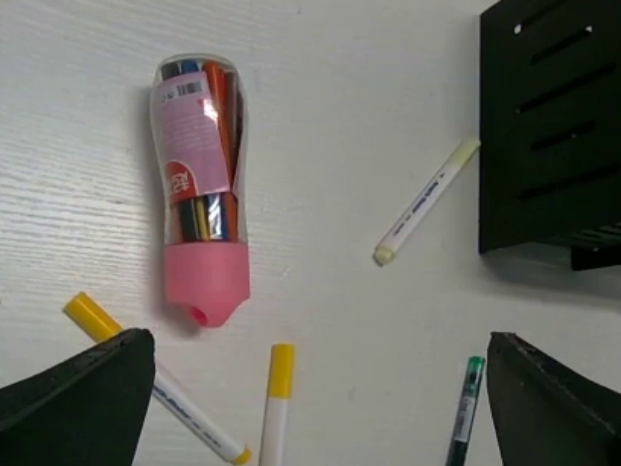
(1) Work out how far the surface at <43, 159> is from the camera's viewpoint. In centimetres, please. Answer in a sentence.
Solution: The distance between the lens and the surface at <43, 159> is 30.1 cm.
(2) Is the surface at <411, 12> set back farther from the camera than the surface at <393, 387>?
Solution: Yes
(3) Tell me how far into the scene the surface at <171, 402> sits, measured from the camera. In centimetres, please. Answer in a sentence.
Solution: The distance between the lens and the surface at <171, 402> is 30.6 cm.
(4) What margin of depth does the surface at <282, 44> have over the surface at <3, 82>, in centimetres? Answer in a sentence.
Solution: Relative to the surface at <3, 82>, the surface at <282, 44> is further back by 7.7 cm.
(5) how far away is the surface at <204, 402> from the camera in this shot
In centimetres, please. Answer in a sentence.
Solution: Along the camera's viewing axis, the surface at <204, 402> is 31.5 cm out.
(6) How far are the surface at <282, 44> and the surface at <171, 402> from each other, in centimetres? Answer in a sentence.
Solution: The 3D distance between the surface at <282, 44> and the surface at <171, 402> comes to 22.2 cm.
